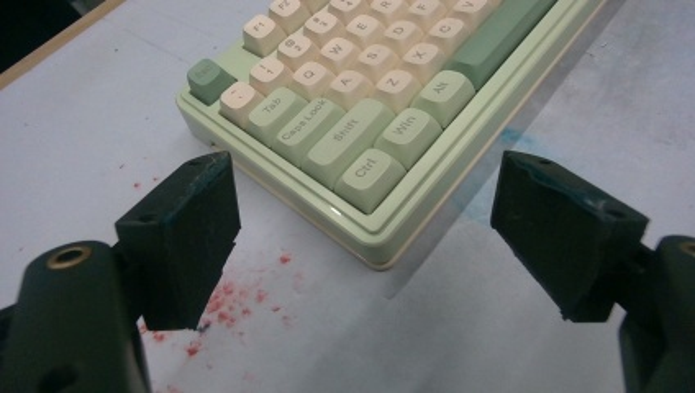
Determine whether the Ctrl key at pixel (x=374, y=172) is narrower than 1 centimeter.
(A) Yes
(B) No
B
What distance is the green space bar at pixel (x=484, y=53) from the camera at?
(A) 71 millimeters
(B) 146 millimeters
B
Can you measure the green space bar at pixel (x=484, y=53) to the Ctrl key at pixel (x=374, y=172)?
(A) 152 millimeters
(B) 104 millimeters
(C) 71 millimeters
C
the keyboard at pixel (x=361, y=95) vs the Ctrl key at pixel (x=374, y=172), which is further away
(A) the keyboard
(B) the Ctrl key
A
